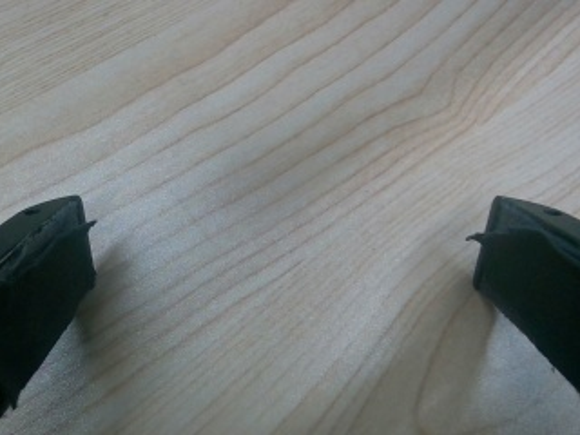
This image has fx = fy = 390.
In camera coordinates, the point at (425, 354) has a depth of 0.104m.
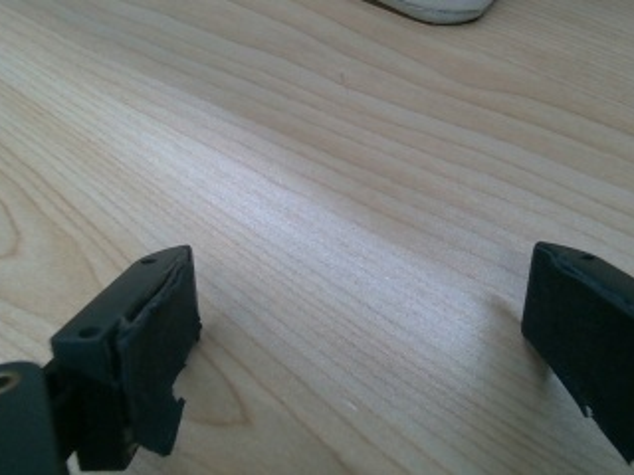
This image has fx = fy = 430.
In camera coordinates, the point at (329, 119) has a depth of 0.137m.
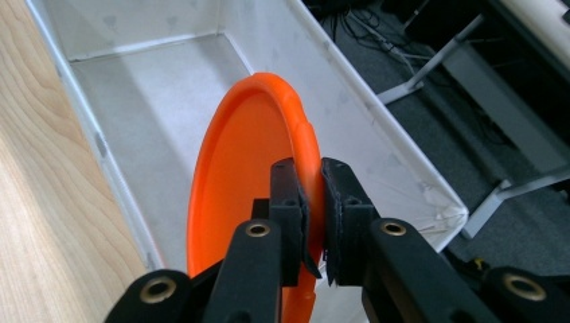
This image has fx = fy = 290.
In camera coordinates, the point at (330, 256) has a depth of 0.084m.
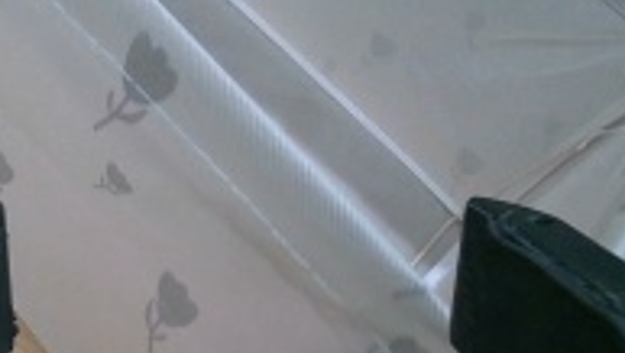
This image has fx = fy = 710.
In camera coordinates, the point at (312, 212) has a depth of 0.174m.
